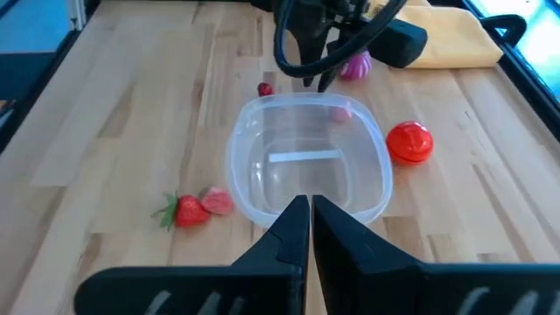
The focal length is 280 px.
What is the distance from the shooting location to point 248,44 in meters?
0.49

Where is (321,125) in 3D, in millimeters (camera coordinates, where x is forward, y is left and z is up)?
(390, -50, 46)

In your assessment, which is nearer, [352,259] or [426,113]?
[352,259]

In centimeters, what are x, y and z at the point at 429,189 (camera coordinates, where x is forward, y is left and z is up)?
(33.9, -17.2, -3.7)

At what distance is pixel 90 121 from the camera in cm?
37.6

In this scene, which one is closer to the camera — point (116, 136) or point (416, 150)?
point (416, 150)

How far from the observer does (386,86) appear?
0.45 metres

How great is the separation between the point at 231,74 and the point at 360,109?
0.676 ft

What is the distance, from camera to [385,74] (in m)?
0.46

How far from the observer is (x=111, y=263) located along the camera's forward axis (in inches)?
10.76

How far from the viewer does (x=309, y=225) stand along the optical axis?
0.08m

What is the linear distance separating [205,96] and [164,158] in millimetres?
117

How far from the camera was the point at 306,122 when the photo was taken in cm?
39.2

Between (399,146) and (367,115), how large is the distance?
0.08 m

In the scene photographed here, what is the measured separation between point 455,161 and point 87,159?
1.513 feet

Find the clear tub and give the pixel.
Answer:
(308, 162)

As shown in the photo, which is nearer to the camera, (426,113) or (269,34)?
(426,113)

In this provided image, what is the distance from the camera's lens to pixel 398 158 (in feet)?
1.15
